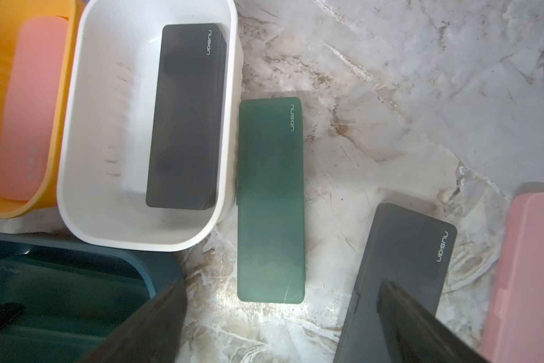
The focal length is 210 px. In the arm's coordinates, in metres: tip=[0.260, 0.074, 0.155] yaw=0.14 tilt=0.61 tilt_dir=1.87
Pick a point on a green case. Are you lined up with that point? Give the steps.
Green case: pixel (271, 269)
Going straight down, the gripper lands at: (297, 244)
Gap right in the picture ~ -0.026 m
Gap up in the picture ~ -0.024 m
Picture right, in the arm's axes = (cos(yaw), sin(yaw)) = (cos(0.14), sin(0.14)) = (0.990, 0.140)
Picture up, in the arm's axes = (-sin(yaw), cos(yaw)) = (-0.140, 0.990)
Move = gap right * picture right + gap up * picture up = -0.026 * (0.990, 0.140) + (-0.024) * (-0.140, 0.990) = (-0.022, -0.027) m
Goal = tip + move = (0.260, 0.074) + (-0.022, -0.027) = (0.238, 0.047) m
Distance to move = sqrt((-0.022)**2 + (-0.027)**2) = 0.035 m
Lined up (within 0.02 m)? 0.035 >= 0.02, so no
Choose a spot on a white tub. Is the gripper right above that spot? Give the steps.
White tub: pixel (103, 171)
Going straight down, the gripper lands at: (297, 244)
Gap right in the picture ~ -0.215 m
Gap up in the picture ~ 0.069 m
Picture right, in the arm's axes = (cos(yaw), sin(yaw)) = (cos(0.14), sin(0.14)) = (0.990, 0.140)
Picture up, in the arm's axes = (-sin(yaw), cos(yaw)) = (-0.140, 0.990)
Move = gap right * picture right + gap up * picture up = -0.215 * (0.990, 0.140) + 0.069 * (-0.140, 0.990) = (-0.223, 0.038) m
Goal = tip + move = (0.260, 0.074) + (-0.223, 0.038) = (0.037, 0.112) m
Distance to move = sqrt((-0.223)**2 + 0.038**2) = 0.226 m
Lined up (within 0.02 m)? 0.226 >= 0.02, so no
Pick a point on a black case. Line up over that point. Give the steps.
Black case: pixel (185, 142)
Going straight down, the gripper lands at: (297, 244)
Gap right in the picture ~ -0.121 m
Gap up in the picture ~ 0.097 m
Picture right, in the arm's axes = (cos(yaw), sin(yaw)) = (cos(0.14), sin(0.14)) = (0.990, 0.140)
Picture up, in the arm's axes = (-sin(yaw), cos(yaw)) = (-0.140, 0.990)
Move = gap right * picture right + gap up * picture up = -0.121 * (0.990, 0.140) + 0.097 * (-0.140, 0.990) = (-0.133, 0.079) m
Goal = tip + move = (0.260, 0.074) + (-0.133, 0.079) = (0.127, 0.153) m
Distance to move = sqrt((-0.133)**2 + 0.079**2) = 0.155 m
Lined up to begin with (within 0.02 m)? 0.155 >= 0.02, so no
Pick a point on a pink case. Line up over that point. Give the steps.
Pink case: pixel (523, 297)
Going straight down, the gripper lands at: (297, 244)
Gap right in the picture ~ 0.209 m
Gap up in the picture ~ -0.042 m
Picture right, in the arm's axes = (cos(yaw), sin(yaw)) = (cos(0.14), sin(0.14)) = (0.990, 0.140)
Picture up, in the arm's axes = (-sin(yaw), cos(yaw)) = (-0.140, 0.990)
Move = gap right * picture right + gap up * picture up = 0.209 * (0.990, 0.140) + (-0.042) * (-0.140, 0.990) = (0.213, -0.012) m
Goal = tip + move = (0.260, 0.074) + (0.213, -0.012) = (0.473, 0.062) m
Distance to move = sqrt(0.213**2 + (-0.012)**2) = 0.213 m
Lined up to begin with (within 0.02 m)? 0.213 >= 0.02, so no
